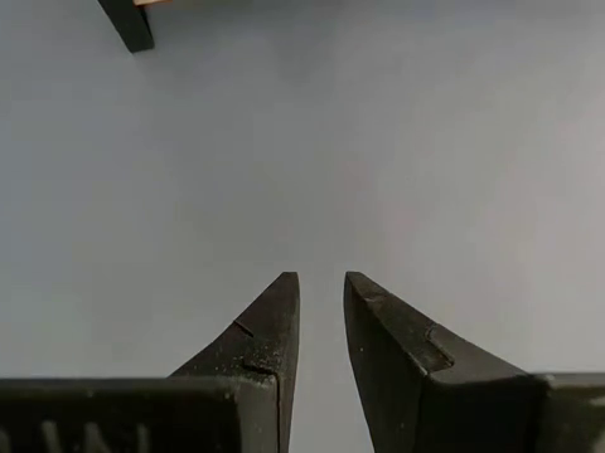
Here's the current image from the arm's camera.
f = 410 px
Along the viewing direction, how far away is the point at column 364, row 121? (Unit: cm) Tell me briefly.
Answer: Close to 19.5 cm.
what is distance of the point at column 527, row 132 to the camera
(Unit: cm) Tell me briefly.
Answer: About 21.2 cm from the camera.
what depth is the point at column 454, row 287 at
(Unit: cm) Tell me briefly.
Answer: Roughly 20.4 cm from the viewpoint.
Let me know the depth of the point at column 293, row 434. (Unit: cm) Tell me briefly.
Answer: The camera is 18.9 cm from the point at column 293, row 434.
